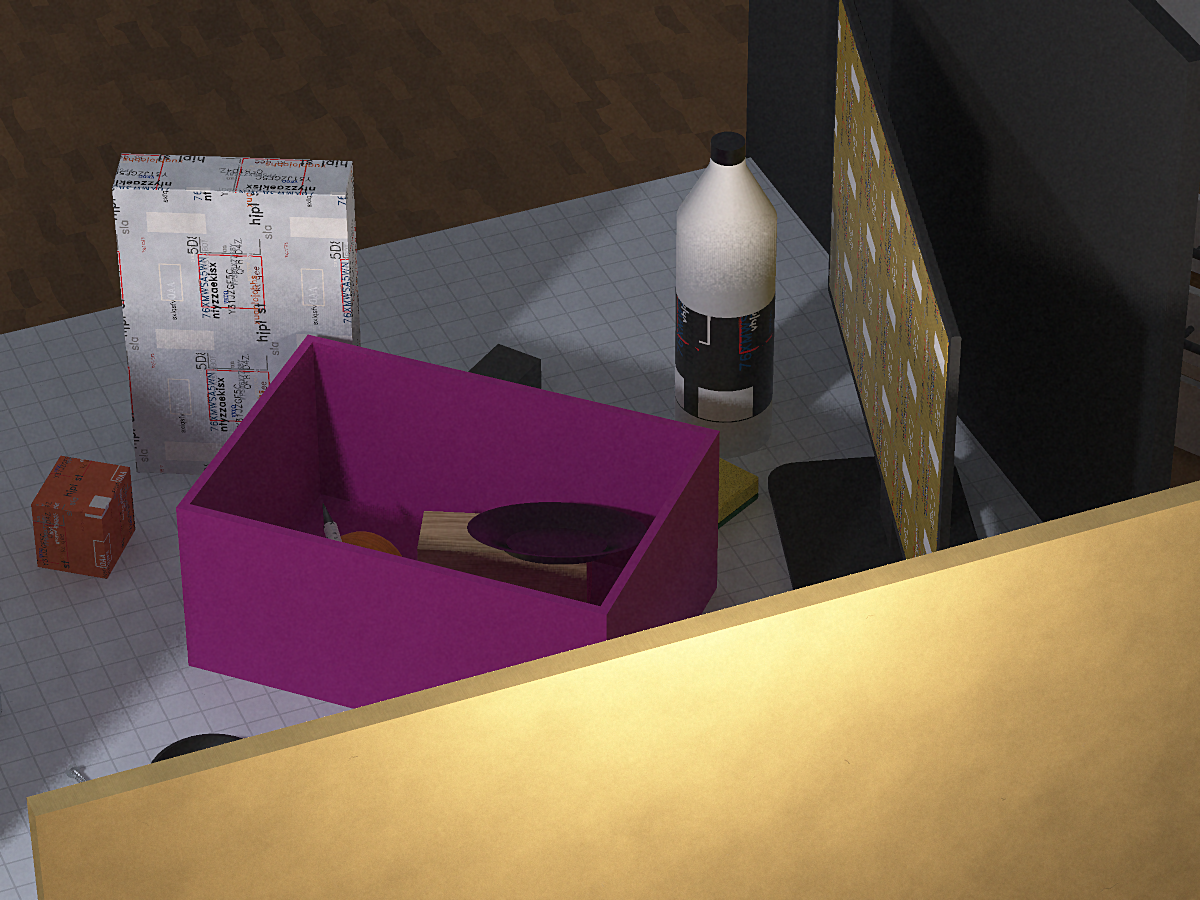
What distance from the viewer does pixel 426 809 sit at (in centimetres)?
296.2

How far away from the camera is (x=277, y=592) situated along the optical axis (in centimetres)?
358.1

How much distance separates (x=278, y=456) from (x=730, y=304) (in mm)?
417

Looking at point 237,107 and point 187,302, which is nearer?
point 187,302

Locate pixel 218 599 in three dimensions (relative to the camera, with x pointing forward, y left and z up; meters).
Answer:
(3.612, 0.317, -0.124)

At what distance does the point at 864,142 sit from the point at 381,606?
577 mm

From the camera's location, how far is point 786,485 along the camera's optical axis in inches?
151.56

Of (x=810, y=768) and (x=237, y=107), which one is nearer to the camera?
(x=810, y=768)

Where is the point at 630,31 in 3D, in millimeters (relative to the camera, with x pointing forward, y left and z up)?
(5903, -41, 569)

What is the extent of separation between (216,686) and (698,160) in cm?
213.1

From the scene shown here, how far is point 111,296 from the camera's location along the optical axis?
5414 mm

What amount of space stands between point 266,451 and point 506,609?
0.324 m

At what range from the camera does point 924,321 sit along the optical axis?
3.455 meters

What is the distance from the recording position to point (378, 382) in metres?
3.750

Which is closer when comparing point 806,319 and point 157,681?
point 157,681

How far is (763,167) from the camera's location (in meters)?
4.257

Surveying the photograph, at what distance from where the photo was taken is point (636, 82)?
5802mm

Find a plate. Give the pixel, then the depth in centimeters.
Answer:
[556, 531], 368.0 centimeters
